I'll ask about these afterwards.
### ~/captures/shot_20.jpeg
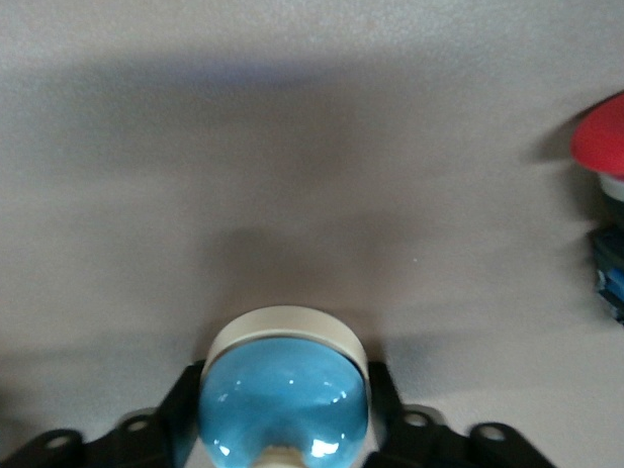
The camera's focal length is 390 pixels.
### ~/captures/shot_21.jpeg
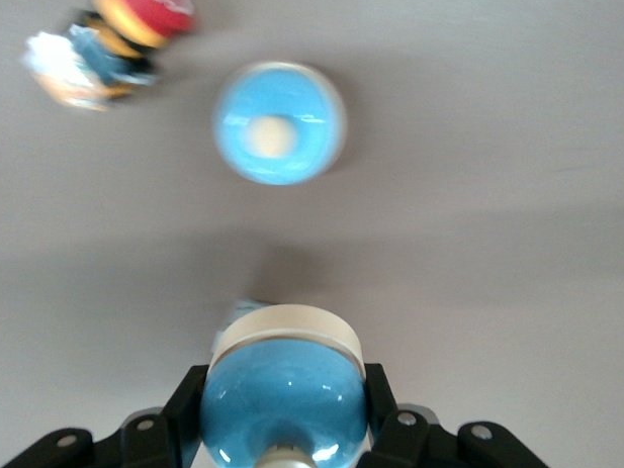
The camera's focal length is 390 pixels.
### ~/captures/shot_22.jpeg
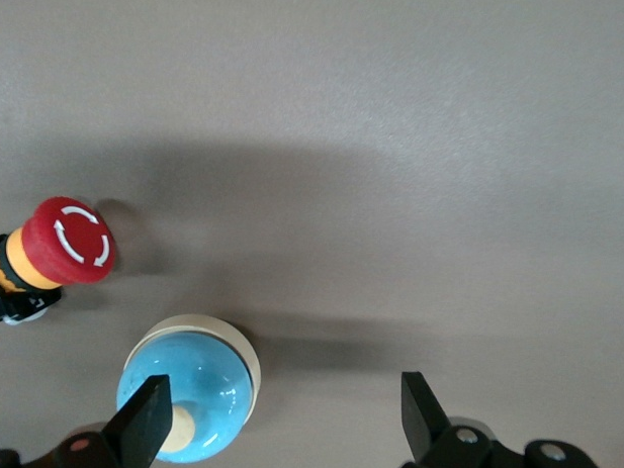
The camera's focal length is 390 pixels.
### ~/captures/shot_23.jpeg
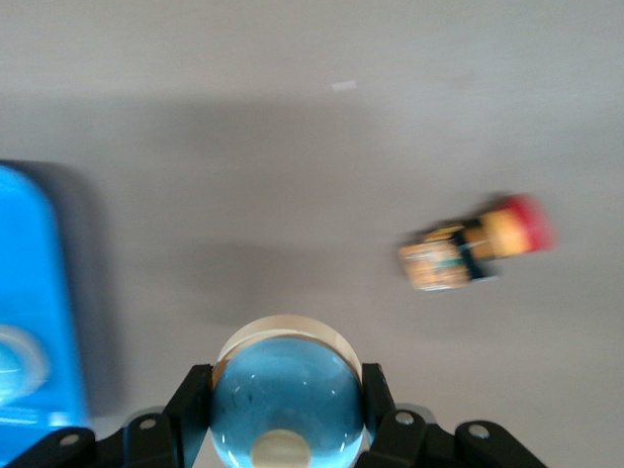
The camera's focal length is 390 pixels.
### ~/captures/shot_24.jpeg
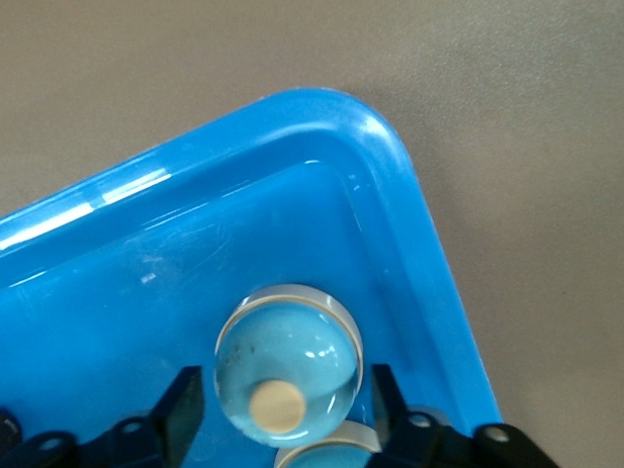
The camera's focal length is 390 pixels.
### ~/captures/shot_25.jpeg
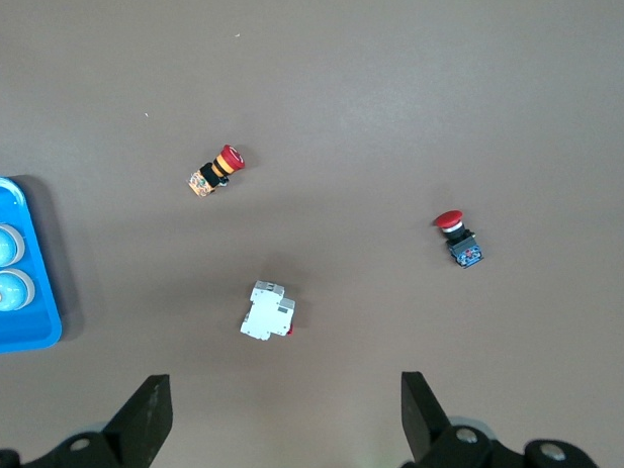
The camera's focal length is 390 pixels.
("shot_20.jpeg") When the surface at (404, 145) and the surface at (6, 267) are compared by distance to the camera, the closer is the surface at (404, 145).
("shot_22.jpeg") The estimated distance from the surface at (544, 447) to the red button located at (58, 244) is 17.2 centimeters.
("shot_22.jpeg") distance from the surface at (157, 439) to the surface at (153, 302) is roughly 6.9 centimeters
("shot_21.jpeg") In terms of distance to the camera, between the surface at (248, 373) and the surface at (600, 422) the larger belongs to the surface at (600, 422).
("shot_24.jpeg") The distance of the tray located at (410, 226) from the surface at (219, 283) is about 8.9 centimeters.
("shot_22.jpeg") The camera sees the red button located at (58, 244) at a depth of 14.9 centimeters.
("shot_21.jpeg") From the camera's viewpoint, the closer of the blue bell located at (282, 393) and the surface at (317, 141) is the blue bell located at (282, 393).
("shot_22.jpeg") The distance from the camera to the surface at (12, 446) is 20.3 centimeters.
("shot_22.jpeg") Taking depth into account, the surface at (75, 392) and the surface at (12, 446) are 4.8 centimeters apart.
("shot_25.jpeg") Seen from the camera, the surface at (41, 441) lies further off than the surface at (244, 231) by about 8.7 centimeters.
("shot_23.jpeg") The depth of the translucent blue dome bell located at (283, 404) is 13.1 centimeters.
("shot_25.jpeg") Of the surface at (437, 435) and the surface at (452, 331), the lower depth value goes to the surface at (437, 435).
